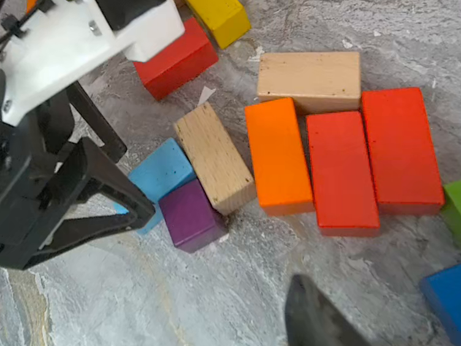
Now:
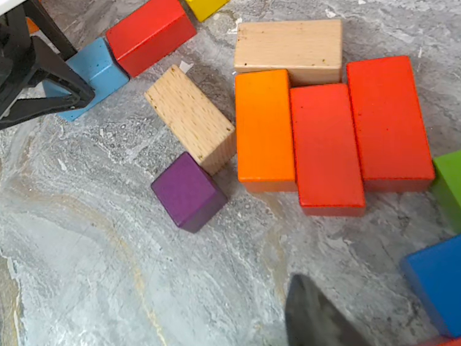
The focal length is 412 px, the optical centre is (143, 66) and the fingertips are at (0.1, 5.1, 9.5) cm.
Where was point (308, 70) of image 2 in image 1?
[328, 99]
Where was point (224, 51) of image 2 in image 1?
[245, 78]
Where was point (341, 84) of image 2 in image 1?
[356, 113]
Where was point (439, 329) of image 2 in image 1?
out of view
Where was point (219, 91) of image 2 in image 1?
[241, 116]
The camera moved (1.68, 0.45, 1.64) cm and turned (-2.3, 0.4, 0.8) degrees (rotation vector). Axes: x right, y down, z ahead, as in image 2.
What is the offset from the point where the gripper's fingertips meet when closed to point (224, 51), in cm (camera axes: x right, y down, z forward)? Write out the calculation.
Same point in image 1: (245, 78)
Lens distortion: small
Without the rotation = (245, 78) rotated by (2.3, -0.4, -0.8) degrees = (242, 60)
Parallax in x = 242 - 224 = 18 px
Pixels from centre = 242 - 143 = 99 px
Depth = (focal length * move right - pixels from centre * move ahead) / parallax = (412 * 1.68 - 99 * 1.64) / 18 = (692.16 - 162.36) / 18 = 529.8 / 18 = 29.4 cm
Right of the camera = (x - centre x) * depth / focal length = (224 - 143) * 29.4 / 412 = 5.8 cm
Down from the camera = (y - centre y) * depth / focal length = (51 - 66) * 29.4 / 412 = -1.1 cm
Offset = (right, down, depth) - fingertips = (5.8, -1.1, 29.4) - (0.1, 5.1, 9.5) = (5.7, -6.2, 19.9) cm
If I closed now, would that point be between the fingertips? no
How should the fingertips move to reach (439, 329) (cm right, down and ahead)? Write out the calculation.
Same point in image 1: out of view, so can't triangulate
Depth by eye ~ 18.1 cm
Right of the camera ~ 13.1 cm
Down from the camera ~ 10.8 cm
Offset = (right, down, depth) - fingertips = (13.1, 10.8, 18.1) - (0.1, 5.1, 9.5) = (13.0, 5.7, 8.6) cm
If I closed now, would that point be between the fingertips? no
